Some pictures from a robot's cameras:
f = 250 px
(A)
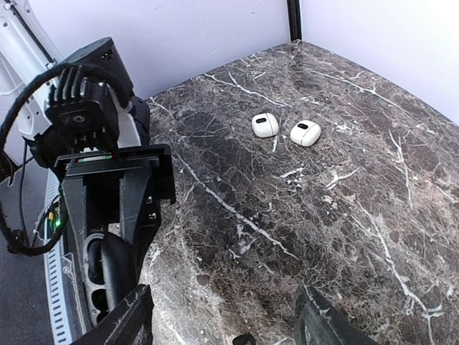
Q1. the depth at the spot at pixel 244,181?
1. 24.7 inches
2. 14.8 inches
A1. 2

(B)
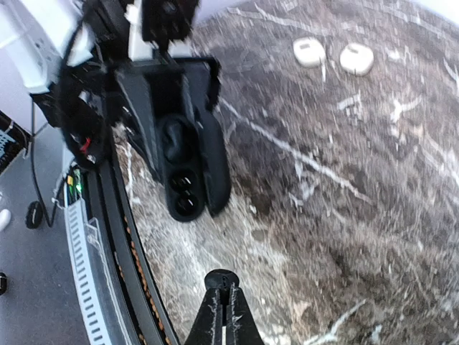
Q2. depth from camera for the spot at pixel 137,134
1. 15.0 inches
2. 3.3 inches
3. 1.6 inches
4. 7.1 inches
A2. 4

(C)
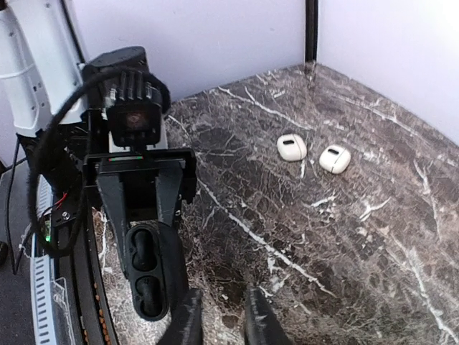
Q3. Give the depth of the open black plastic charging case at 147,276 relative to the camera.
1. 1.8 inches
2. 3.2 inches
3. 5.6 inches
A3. 3

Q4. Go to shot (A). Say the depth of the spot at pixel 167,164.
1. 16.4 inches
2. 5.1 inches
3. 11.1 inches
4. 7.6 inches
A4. 4

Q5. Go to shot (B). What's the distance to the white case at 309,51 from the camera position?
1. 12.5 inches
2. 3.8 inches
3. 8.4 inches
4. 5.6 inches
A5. 1

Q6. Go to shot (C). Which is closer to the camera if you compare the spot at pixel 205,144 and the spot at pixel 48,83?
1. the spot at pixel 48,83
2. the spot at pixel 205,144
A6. 1

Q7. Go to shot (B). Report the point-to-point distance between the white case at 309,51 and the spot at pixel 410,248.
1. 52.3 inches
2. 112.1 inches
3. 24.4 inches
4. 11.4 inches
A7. 4

